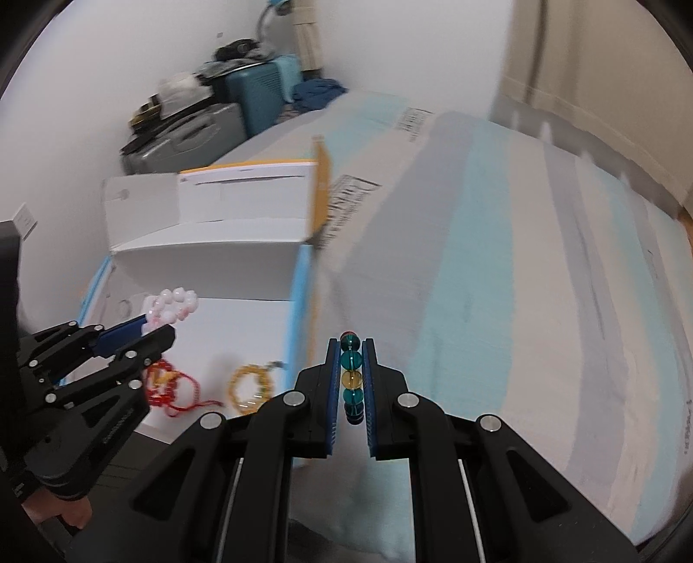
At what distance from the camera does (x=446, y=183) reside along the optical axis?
61.0 centimetres

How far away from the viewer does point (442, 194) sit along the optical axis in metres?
0.576

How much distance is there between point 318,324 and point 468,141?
31.87 inches

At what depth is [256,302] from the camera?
0.384 meters

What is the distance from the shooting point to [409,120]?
0.836 metres

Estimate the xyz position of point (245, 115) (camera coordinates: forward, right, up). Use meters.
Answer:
(0.830, -0.421, 0.648)

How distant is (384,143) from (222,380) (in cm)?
76.4

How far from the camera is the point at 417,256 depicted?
44.5 centimetres

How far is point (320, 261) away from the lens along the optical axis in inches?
17.03

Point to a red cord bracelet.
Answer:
[173, 386]

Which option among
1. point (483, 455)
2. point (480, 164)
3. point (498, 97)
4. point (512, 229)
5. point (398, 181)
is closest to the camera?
point (483, 455)

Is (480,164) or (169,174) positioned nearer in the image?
(169,174)

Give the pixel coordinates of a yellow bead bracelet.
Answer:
(254,386)

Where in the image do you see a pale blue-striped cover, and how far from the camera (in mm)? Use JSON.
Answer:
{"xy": [498, 303], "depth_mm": 383}

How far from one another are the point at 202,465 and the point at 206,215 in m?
0.566

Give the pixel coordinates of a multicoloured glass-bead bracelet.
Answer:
(351, 377)

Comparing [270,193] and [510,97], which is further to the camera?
[510,97]

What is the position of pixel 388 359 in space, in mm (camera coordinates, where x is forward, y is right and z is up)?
(330, 44, -99)

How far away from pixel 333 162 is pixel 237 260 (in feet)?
1.535

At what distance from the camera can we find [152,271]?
331 millimetres

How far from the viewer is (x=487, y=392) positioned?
0.972 ft
